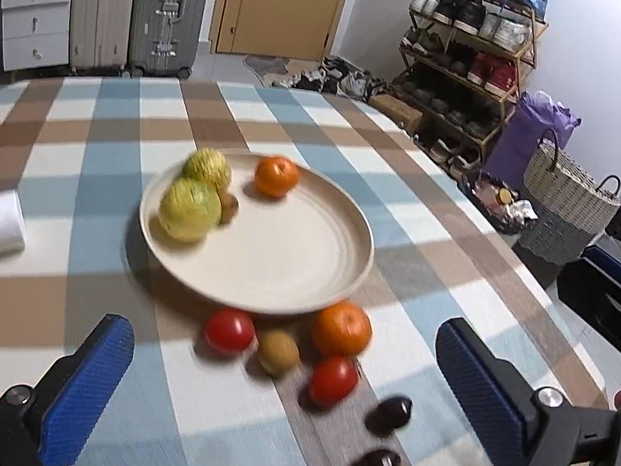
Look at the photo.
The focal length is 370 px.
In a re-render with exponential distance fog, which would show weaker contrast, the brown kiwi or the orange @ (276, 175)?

the orange

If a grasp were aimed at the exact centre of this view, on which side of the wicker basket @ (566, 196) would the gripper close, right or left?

left

